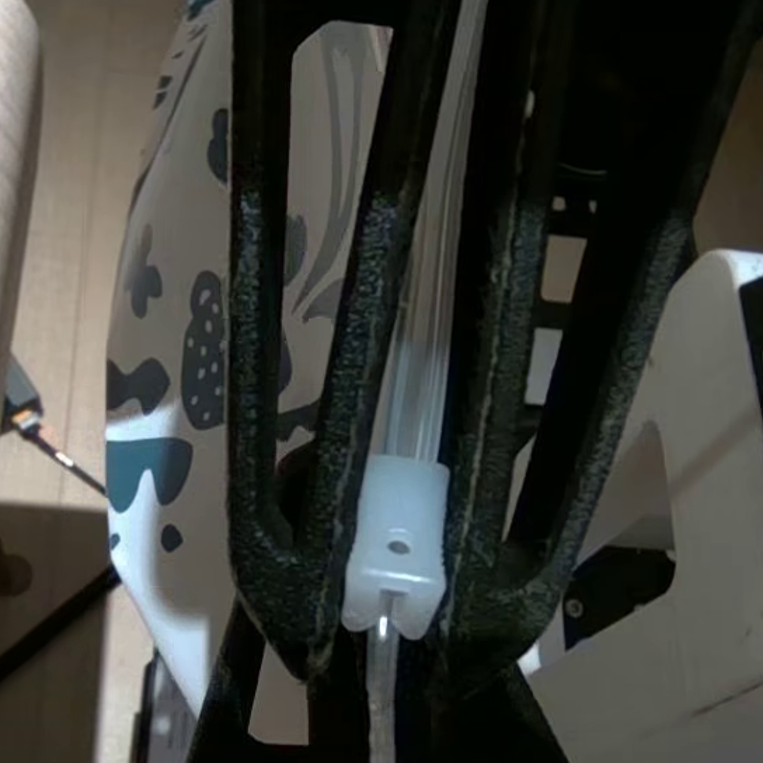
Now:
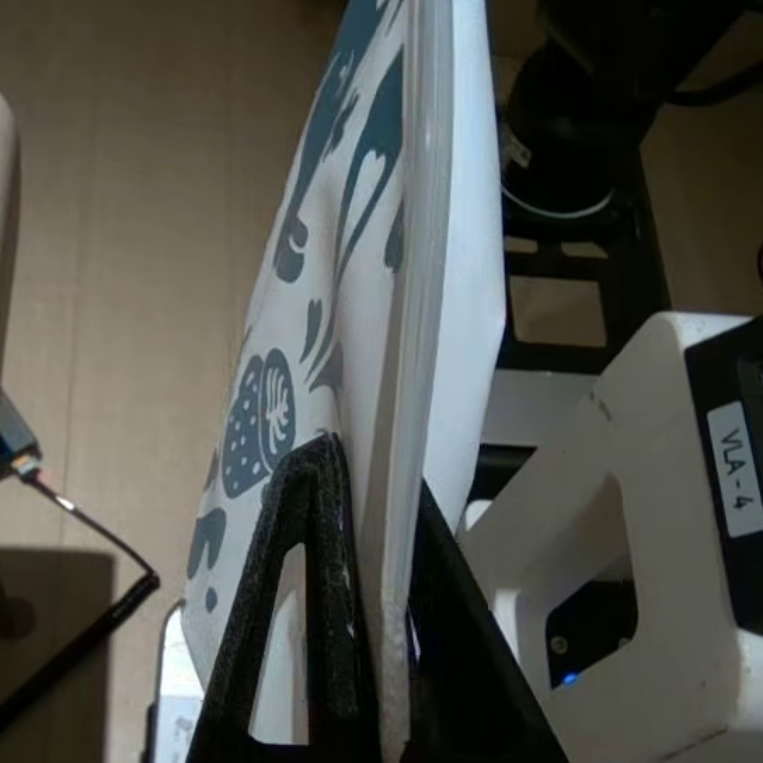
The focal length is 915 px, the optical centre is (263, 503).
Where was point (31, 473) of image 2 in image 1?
[32, 429]
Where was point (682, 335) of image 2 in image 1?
[737, 272]
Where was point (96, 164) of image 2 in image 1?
[107, 118]
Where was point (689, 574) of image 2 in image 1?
[737, 518]
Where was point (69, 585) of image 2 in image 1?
[67, 543]
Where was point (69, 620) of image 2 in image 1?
[66, 578]
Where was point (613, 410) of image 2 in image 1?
[655, 353]
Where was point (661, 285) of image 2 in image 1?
[690, 249]
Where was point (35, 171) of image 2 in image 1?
[45, 122]
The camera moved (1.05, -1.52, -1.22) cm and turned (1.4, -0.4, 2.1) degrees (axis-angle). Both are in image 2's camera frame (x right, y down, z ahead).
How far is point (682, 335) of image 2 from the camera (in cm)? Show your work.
Match in image 1: (737, 272)
Lens distortion: small
Corrected for the turn = (737, 272) rotated by (-1.4, 0.4, -2.1) degrees = (734, 278)
Parallax in y = 278 - 335 = -57 px
Pixels from centre = 278 - 503 = -225 px
Depth = (focal length · move down - pixels from centre · move ahead) / parallax = (915 · (-1.52) - (-225) · (-1.22)) / (-57) = (-1390.8 - 274.5) / (-57) = -1665.3 / (-57) = 29.2 cm
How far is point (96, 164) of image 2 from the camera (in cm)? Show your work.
Match in image 1: (107, 118)
Lens distortion: small
Corrected for the turn = (107, 118) rotated by (-1.4, 0.4, -2.1) degrees = (102, 150)
Parallax in y = 150 - 164 = -14 px
Pixels from centre = 150 - 503 = -353 px
Depth = (focal length · move down - pixels from centre · move ahead) / parallax = (915 · (-1.52) - (-353) · (-1.22)) / (-14) = (-1390.8 - 430.66) / (-14) = -1821.46 / (-14) = 130.1 cm
